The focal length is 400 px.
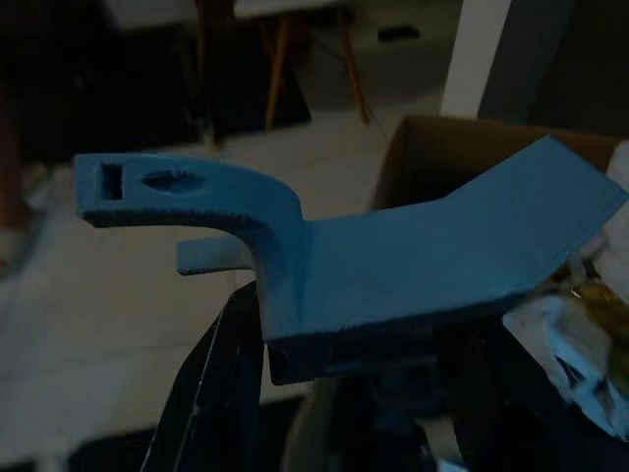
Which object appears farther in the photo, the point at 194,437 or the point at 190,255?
the point at 190,255

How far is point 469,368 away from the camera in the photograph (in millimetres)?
78

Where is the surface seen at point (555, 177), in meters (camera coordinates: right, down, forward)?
(0.049, -0.011, 0.081)

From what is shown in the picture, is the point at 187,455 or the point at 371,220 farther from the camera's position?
the point at 371,220

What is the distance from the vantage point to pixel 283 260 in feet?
0.228

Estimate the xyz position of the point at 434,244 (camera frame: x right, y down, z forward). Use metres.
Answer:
(0.023, 0.003, 0.078)

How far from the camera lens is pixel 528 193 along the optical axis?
0.264 ft

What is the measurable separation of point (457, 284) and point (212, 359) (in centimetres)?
4.6

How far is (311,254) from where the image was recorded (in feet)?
0.253

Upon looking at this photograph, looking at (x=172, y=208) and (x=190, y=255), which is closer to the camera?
(x=172, y=208)

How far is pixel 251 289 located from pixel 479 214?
0.051 meters

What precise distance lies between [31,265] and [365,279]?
1044mm

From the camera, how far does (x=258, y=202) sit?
2.60 inches

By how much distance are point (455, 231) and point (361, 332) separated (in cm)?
2.8

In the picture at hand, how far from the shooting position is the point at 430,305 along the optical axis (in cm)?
7.1

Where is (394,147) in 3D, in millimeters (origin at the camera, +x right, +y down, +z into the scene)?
(87, -92, 435)

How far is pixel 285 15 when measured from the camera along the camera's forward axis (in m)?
0.880

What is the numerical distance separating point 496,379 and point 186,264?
7.0cm

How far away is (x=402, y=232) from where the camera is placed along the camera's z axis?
0.080m

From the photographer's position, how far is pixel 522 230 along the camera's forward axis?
0.249ft
